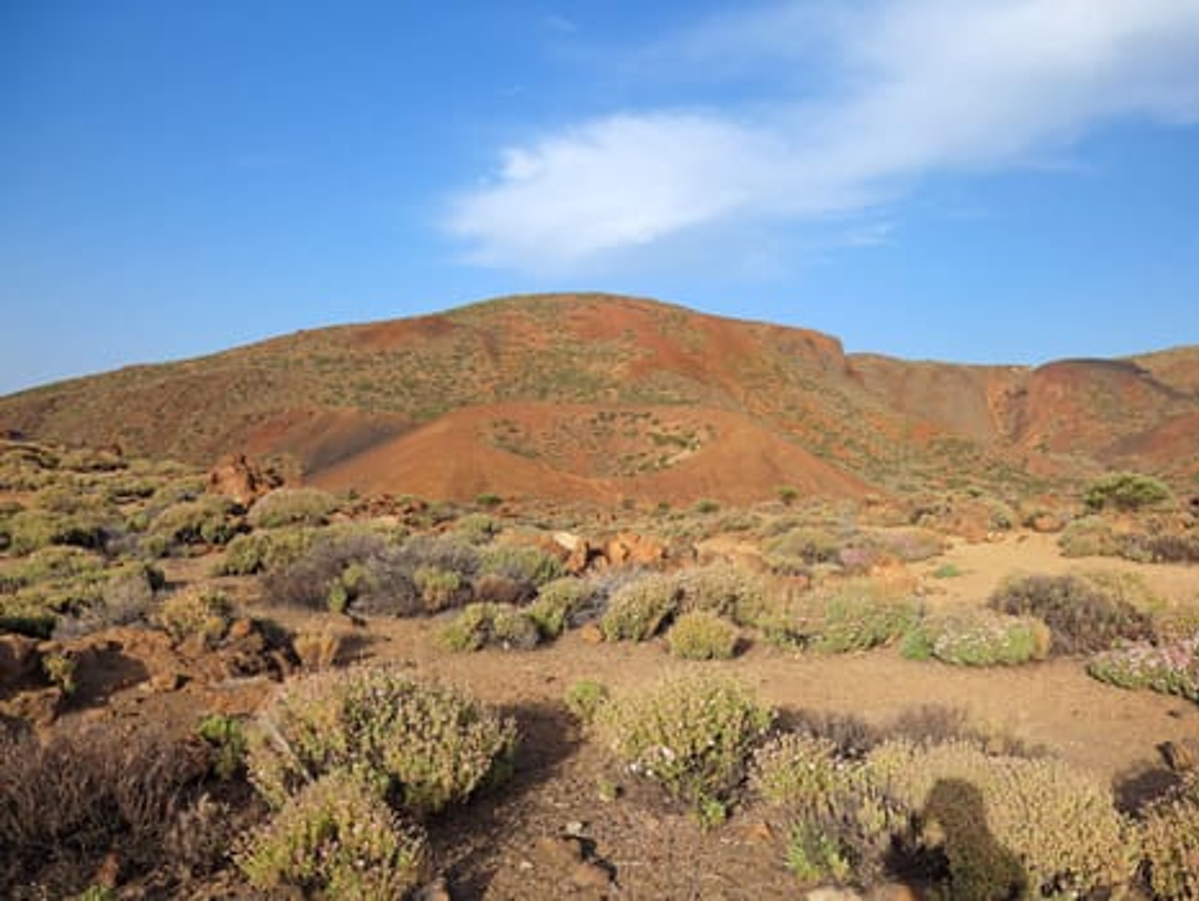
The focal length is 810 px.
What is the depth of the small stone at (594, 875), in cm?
406.2
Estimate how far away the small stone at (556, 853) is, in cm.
430.9
